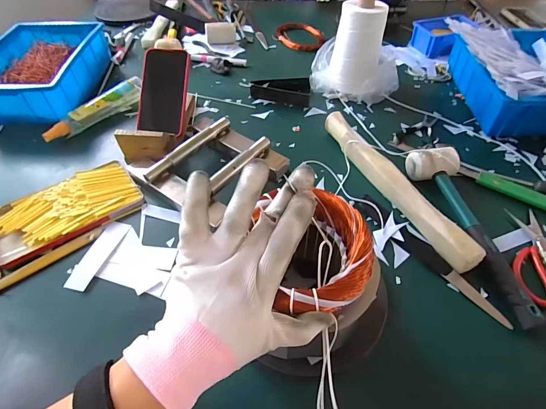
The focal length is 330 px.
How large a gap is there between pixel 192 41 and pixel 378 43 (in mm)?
479

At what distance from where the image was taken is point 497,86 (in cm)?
54.3

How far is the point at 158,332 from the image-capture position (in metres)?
0.234

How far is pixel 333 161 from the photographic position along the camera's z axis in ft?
1.859

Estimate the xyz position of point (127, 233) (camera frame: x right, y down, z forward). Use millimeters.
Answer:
(-208, 41, 471)

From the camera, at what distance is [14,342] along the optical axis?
0.377m

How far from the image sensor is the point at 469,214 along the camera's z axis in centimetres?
46.0

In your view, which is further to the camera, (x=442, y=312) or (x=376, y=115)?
(x=376, y=115)

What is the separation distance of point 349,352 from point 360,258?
0.146m

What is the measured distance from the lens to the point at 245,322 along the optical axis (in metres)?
0.229

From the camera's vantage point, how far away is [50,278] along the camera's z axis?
0.428 meters

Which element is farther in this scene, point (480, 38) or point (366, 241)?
point (480, 38)

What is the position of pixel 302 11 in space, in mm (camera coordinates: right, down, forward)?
(109, -715, 1218)

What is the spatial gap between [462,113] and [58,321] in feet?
2.452

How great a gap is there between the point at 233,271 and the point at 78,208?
36.8 cm

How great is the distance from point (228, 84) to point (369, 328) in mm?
583

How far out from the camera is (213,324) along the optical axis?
0.726 feet

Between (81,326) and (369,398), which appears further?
(81,326)

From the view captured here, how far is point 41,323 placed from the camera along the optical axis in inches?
15.41

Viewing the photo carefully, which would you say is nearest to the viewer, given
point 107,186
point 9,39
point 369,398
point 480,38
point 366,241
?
point 366,241

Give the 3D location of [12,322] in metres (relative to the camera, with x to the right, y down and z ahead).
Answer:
(-0.308, 0.140, 0.392)

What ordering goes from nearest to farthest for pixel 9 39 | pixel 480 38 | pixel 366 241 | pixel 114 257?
pixel 366 241, pixel 114 257, pixel 480 38, pixel 9 39

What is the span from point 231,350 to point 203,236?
0.267ft
